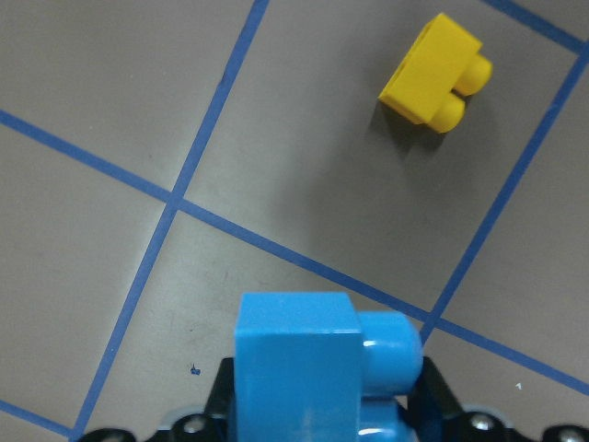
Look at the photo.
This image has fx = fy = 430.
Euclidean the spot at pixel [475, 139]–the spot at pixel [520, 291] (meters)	0.135
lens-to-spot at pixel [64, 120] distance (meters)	0.327
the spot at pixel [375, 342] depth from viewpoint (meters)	0.131
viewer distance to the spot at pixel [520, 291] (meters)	0.360
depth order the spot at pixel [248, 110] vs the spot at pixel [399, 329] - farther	spot at pixel [248, 110]
